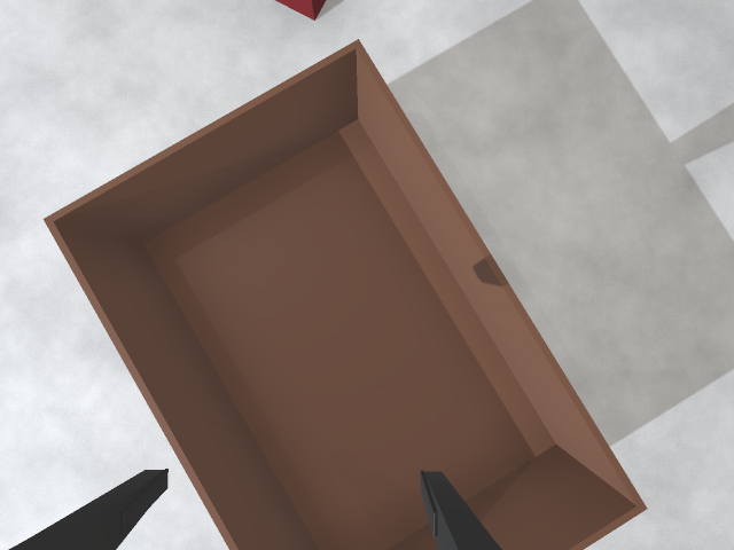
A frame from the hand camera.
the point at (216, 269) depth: 10 inches
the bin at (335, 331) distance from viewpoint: 10 inches
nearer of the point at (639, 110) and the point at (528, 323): the point at (528, 323)
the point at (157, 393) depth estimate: 7 inches
